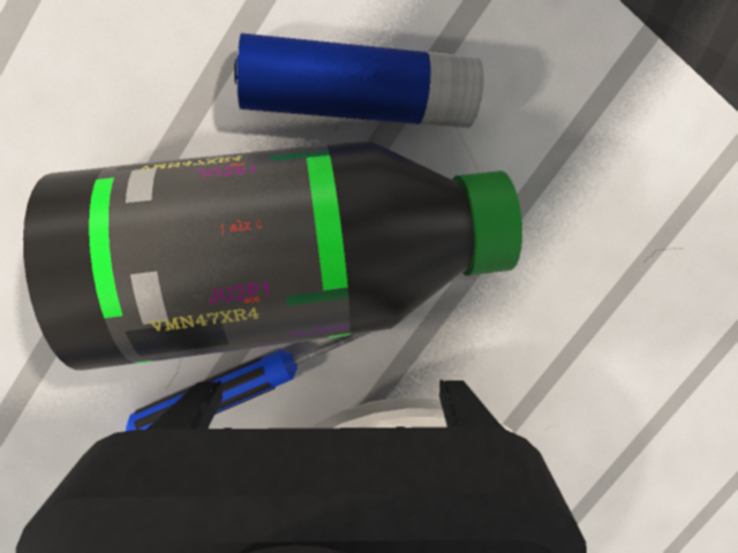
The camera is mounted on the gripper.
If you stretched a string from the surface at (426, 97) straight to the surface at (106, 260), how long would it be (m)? ~0.096 metres
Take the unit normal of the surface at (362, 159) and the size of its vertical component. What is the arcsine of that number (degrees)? ~29 deg
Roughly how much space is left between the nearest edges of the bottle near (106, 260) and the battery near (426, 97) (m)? ~0.008 metres
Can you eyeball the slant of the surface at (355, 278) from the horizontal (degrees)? ~7 deg
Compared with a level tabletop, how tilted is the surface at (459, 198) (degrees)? ~53 deg
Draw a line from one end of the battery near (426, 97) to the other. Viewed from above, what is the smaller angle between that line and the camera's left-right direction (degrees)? ~5 deg
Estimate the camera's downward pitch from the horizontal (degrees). ~71 deg
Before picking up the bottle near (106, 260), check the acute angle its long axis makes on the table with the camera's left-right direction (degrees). ~5 deg
